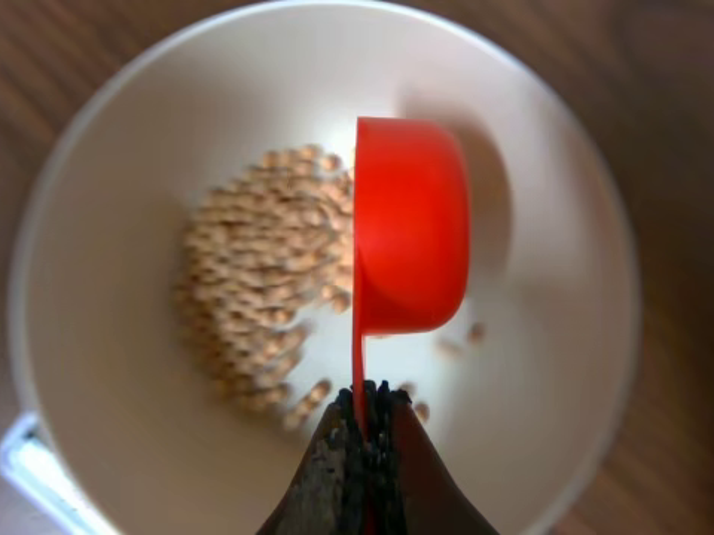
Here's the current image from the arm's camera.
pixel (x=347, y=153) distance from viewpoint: 18.2 cm
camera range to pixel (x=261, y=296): 18.3 cm
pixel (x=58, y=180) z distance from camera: 13.0 cm
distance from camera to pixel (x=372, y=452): 7.7 cm
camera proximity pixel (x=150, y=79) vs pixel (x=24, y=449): Pixel (x=150, y=79)
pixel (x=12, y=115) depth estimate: 23.6 cm
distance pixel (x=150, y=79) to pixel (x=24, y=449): 17.3 cm
